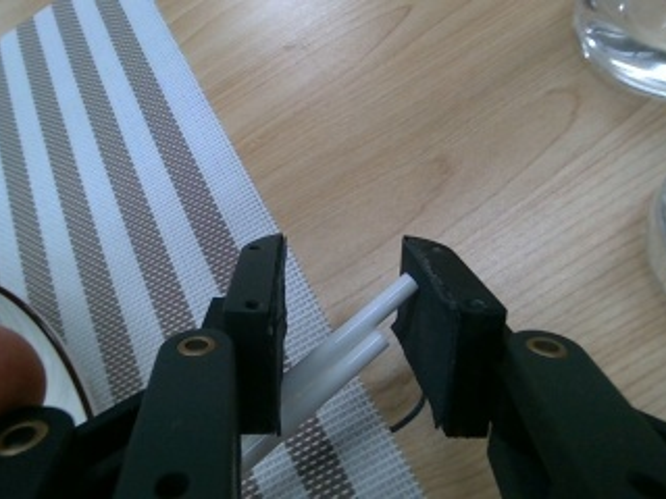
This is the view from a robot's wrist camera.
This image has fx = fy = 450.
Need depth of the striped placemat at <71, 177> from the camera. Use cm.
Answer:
Estimated at 17.4 cm.
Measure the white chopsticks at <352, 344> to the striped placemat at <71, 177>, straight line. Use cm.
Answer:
approx 14.6 cm
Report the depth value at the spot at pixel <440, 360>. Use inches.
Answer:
The depth is 3.1 in.
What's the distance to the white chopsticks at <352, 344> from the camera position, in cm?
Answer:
Looks like 9.0 cm.
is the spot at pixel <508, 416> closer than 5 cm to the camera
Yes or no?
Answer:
no
